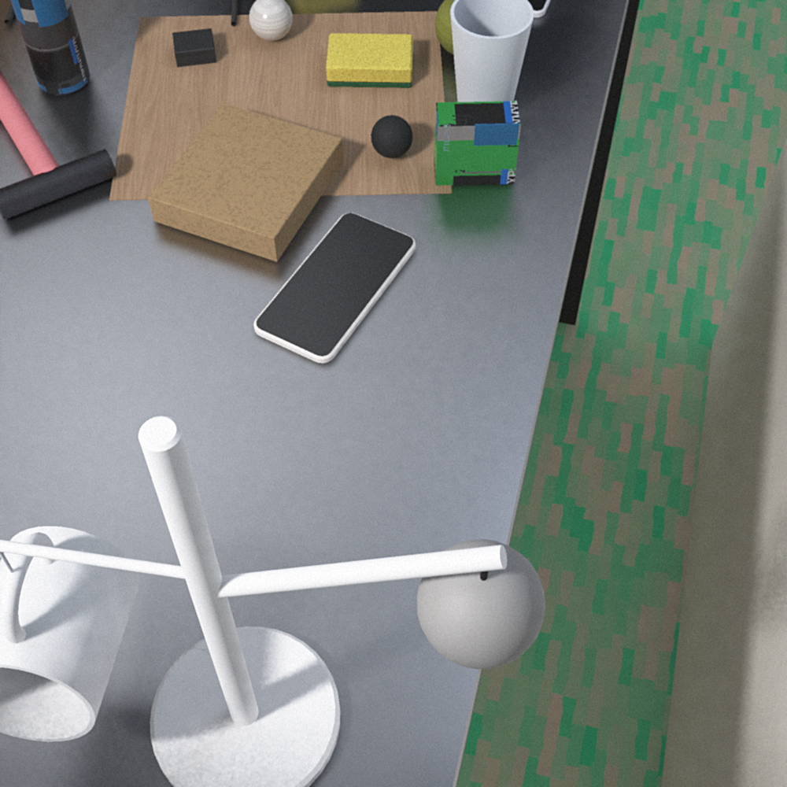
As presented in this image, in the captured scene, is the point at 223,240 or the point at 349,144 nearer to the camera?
the point at 223,240

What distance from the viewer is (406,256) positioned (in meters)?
1.010

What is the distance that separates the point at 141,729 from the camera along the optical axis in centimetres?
76.9

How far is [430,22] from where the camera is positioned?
121.5 centimetres

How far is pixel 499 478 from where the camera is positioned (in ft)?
2.899

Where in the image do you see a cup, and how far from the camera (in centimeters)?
(488, 56), 104.6 centimeters

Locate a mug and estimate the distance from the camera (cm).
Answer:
(59, 635), 63.9 cm

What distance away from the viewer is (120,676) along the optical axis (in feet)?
2.595

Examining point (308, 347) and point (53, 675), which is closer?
point (53, 675)

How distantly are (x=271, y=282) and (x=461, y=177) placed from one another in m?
0.208

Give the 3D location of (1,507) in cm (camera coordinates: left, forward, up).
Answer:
(29.9, 87.0, -8.7)

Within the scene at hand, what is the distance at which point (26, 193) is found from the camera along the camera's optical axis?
1034 mm

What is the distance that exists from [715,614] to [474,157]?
748mm

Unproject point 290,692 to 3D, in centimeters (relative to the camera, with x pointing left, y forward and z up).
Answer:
(6.9, 76.9, -20.1)

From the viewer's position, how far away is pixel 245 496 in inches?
34.44

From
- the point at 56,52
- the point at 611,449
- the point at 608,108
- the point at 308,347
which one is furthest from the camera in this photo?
the point at 611,449

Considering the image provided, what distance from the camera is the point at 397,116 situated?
1.071 metres

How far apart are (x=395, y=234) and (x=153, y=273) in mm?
217

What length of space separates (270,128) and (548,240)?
0.281 m
